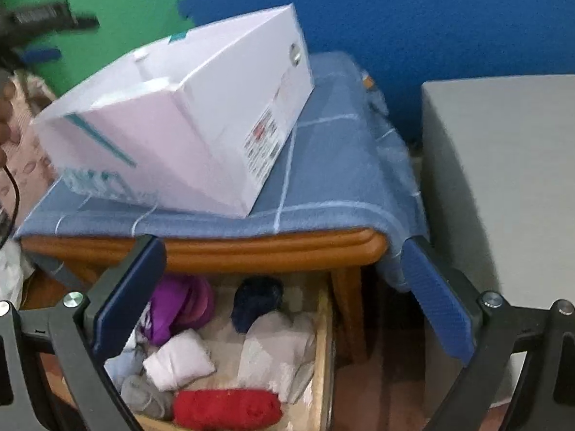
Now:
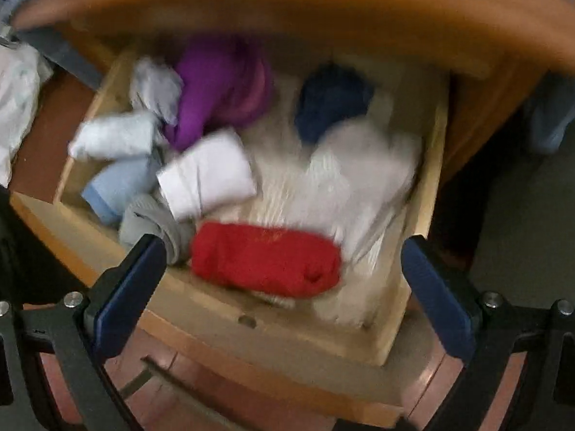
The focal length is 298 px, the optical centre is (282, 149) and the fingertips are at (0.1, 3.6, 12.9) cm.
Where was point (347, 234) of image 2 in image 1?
[280, 386]
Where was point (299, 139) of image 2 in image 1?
[236, 331]
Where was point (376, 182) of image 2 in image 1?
[286, 350]
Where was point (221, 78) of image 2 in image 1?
[176, 297]
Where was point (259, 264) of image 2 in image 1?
[221, 412]
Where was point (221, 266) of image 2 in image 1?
[195, 416]
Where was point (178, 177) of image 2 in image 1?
[157, 362]
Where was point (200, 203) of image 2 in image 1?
[175, 378]
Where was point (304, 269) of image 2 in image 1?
[249, 409]
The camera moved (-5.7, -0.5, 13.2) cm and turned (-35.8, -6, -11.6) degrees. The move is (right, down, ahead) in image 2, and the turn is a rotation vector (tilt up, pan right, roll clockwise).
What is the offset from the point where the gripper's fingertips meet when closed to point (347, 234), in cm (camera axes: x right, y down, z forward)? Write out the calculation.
Match in image 1: (280, 386)
Lens distortion: too large to triangulate
Estimated depth ≈ 23.0 cm
Right of the camera ≈ 5.3 cm
Down from the camera ≈ 6.9 cm
From the fingertips = (right, down, depth) - fingertips = (5.3, 6.9, 23.0) - (0.1, 3.6, 12.9) = (5.2, 3.3, 10.1) cm
Would closing now pinch that exact spot? no
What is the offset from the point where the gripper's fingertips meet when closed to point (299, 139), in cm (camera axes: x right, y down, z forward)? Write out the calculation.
Match in image 1: (236, 331)
Lens distortion: too large to triangulate
Estimated depth ≈ 30.1 cm
Right of the camera = (x - centre x) · depth / focal length = (299 - 282) · 30.1 / 298 = 1.7 cm
Down from the camera = (y - centre y) · depth / focal length = (139 - 149) · 30.1 / 298 = -1.0 cm
From the fingertips = (right, down, depth) - fingertips = (1.7, -1.0, 30.1) - (0.1, 3.6, 12.9) = (1.6, -4.6, 17.2) cm
Would closing now pinch that exact spot? no
